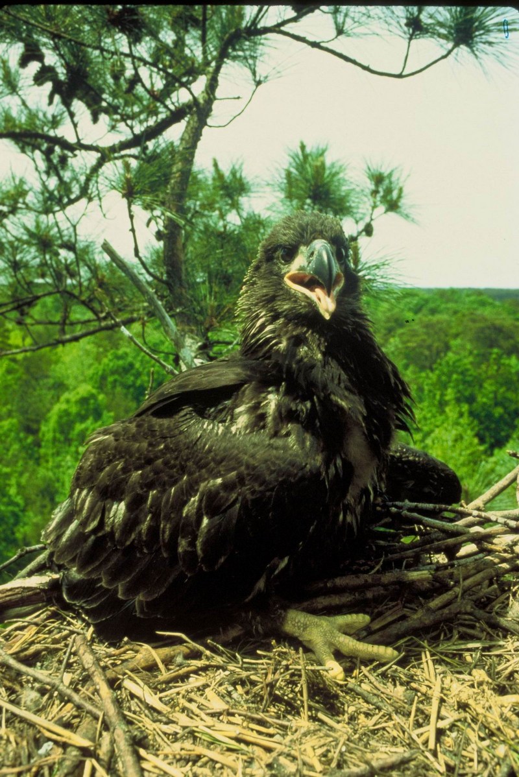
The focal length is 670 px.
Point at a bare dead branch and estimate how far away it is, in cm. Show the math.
Location: (154, 305)
Opposite edges: (106, 240), (193, 366)
Span in the image = sqrt((193 - 106)^2 + (366 - 240)^2) = 153 px
Real span: about 24.0 cm
Distance from the camera = focal length * real span / span in the image = 670 * 24.0 / 153 = 105.1 cm
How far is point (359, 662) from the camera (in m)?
0.628
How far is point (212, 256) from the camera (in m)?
1.329
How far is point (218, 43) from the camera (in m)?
1.288
